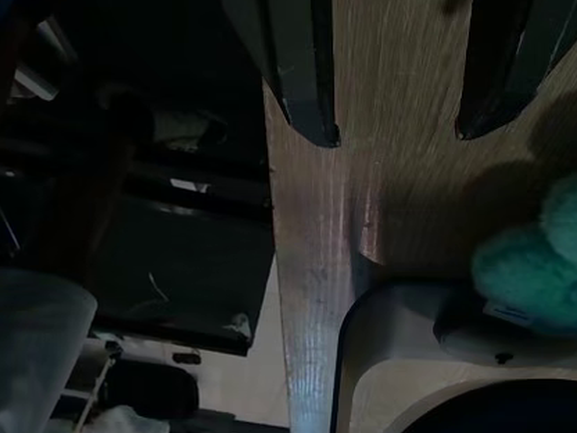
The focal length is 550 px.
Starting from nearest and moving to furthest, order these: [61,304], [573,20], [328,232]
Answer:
[573,20]
[328,232]
[61,304]

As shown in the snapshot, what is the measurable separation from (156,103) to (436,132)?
1.039 metres

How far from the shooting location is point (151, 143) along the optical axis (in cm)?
111.3

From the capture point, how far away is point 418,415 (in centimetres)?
16.7

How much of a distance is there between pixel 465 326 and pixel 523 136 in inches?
3.11

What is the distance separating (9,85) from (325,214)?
84.0 cm

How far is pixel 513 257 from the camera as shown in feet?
0.541

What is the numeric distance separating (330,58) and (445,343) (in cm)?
15.5

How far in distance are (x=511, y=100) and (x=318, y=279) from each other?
16.6 centimetres

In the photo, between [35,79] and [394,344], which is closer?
[394,344]

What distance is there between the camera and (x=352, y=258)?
0.733ft

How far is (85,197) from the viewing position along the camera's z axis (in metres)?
0.956

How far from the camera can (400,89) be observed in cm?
14.9

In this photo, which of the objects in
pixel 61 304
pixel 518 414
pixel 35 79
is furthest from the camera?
pixel 35 79

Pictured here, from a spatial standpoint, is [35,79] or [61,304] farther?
[35,79]

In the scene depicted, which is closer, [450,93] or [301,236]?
[450,93]

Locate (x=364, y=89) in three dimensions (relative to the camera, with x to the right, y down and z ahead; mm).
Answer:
(21, -35, 151)

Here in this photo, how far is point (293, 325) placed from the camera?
0.284 m

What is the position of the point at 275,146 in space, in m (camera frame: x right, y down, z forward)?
(-0.004, -0.022, 0.175)

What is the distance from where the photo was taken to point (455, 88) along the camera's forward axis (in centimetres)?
14.7

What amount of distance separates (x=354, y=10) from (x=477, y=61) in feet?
0.145

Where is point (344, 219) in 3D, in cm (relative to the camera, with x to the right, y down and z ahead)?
(2.1, 0.1, 20.4)

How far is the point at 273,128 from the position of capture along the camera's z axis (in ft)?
0.552
